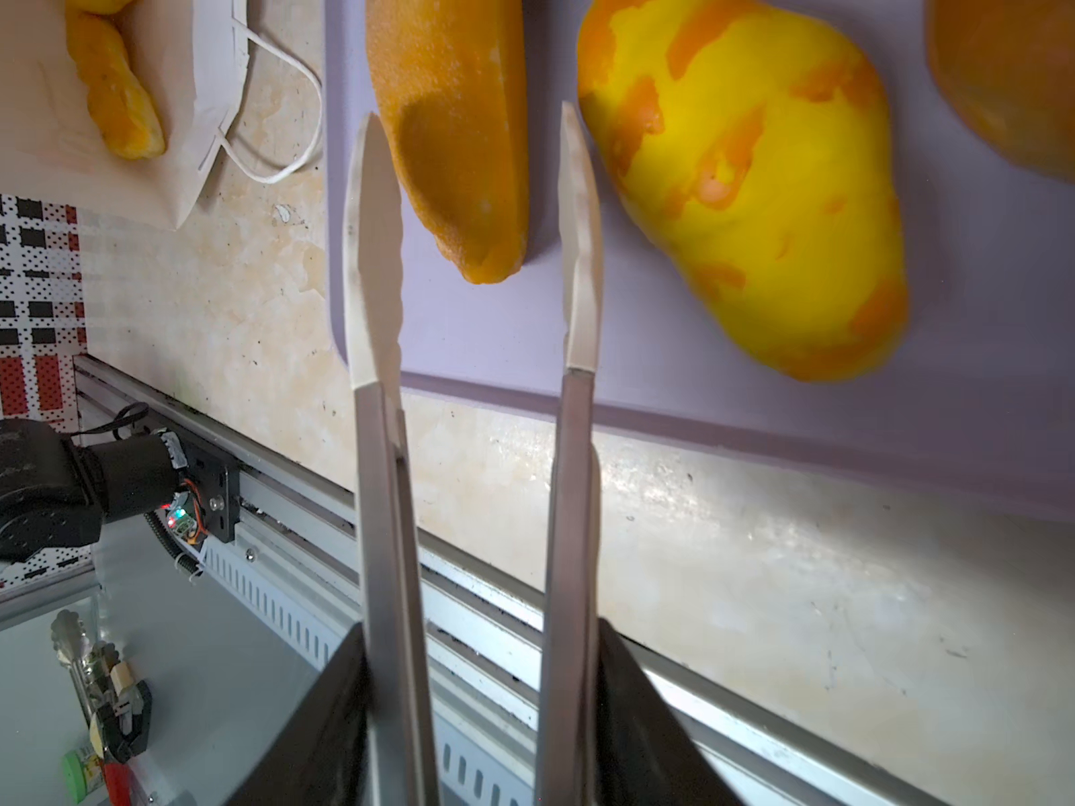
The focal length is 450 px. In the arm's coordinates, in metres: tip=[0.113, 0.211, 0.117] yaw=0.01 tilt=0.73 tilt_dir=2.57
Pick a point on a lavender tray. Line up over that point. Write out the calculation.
Lavender tray: pixel (485, 334)
Spot straight below the gripper: (629, 506)
Gap right in the image ≈ -0.065 m
Gap up in the image ≈ 0.066 m
Image right, in the arm's axes = (cos(yaw), sin(yaw)) = (cos(0.01), sin(0.01)) = (1.000, 0.010)
Image up, in the arm's axes = (-sin(yaw), cos(yaw)) = (-0.010, 1.000)
Move = gap right × image right + gap up × image up = -0.065 × (1.000, 0.010) + 0.066 × (-0.010, 1.000) = (-0.066, 0.065) m
Target = tip + move = (0.113, 0.211) + (-0.066, 0.065) = (0.047, 0.276) m
Length of the move = √((-0.066)² + 0.065²) = 0.093 m
Lined up before moving (within 0.02 m)? 0.093 ≥ 0.02, so no
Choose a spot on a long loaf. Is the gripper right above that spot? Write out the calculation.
Long loaf: pixel (450, 140)
Spot straight below the gripper: (629, 506)
Gap right in the image ≈ -0.043 m
Gap up in the image ≈ 0.123 m
Image right, in the arm's axes = (cos(yaw), sin(yaw)) = (cos(0.01), sin(0.01)) = (1.000, 0.010)
Image up, in the arm's axes = (-sin(yaw), cos(yaw)) = (-0.010, 1.000)
Move = gap right × image right + gap up × image up = -0.043 × (1.000, 0.010) + 0.123 × (-0.010, 1.000) = (-0.044, 0.123) m
Target = tip + move = (0.113, 0.211) + (-0.044, 0.123) = (0.069, 0.334) m
Length of the move = √((-0.044)² + 0.123²) = 0.131 m
Lined up (within 0.02 m)? 0.131 ≥ 0.02, so no
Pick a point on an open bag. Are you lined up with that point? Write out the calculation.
Open bag: pixel (30, 126)
Spot straight below the gripper: (629, 506)
Gap right in the image ≈ -0.364 m
Gap up in the image ≈ 0.198 m
Image right, in the arm's axes = (cos(yaw), sin(yaw)) = (cos(0.01), sin(0.01)) = (1.000, 0.010)
Image up, in the arm's axes = (-sin(yaw), cos(yaw)) = (-0.010, 1.000)
Move = gap right × image right + gap up × image up = -0.364 × (1.000, 0.010) + 0.198 × (-0.010, 1.000) = (-0.366, 0.194) m
Target = tip + move = (0.113, 0.211) + (-0.366, 0.194) = (-0.253, 0.405) m
Length of the move = √((-0.366)² + 0.194²) = 0.414 m
Lined up (within 0.02 m)? 0.414 ≥ 0.02, so no
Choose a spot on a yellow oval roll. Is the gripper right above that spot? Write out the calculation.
Yellow oval roll: pixel (749, 195)
Spot straight below the gripper: (629, 506)
Gap right in the image ≈ 0.041 m
Gap up in the image ≈ 0.095 m
Image right, in the arm's axes = (cos(yaw), sin(yaw)) = (cos(0.01), sin(0.01)) = (1.000, 0.010)
Image up, in the arm's axes = (-sin(yaw), cos(yaw)) = (-0.010, 1.000)
Move = gap right × image right + gap up × image up = 0.041 × (1.000, 0.010) + 0.095 × (-0.010, 1.000) = (0.040, 0.095) m
Target = tip + move = (0.113, 0.211) + (0.040, 0.095) = (0.153, 0.306) m
Length of the move = √(0.040² + 0.095²) = 0.103 m
Lined up (within 0.02 m)? 0.103 ≥ 0.02, so no
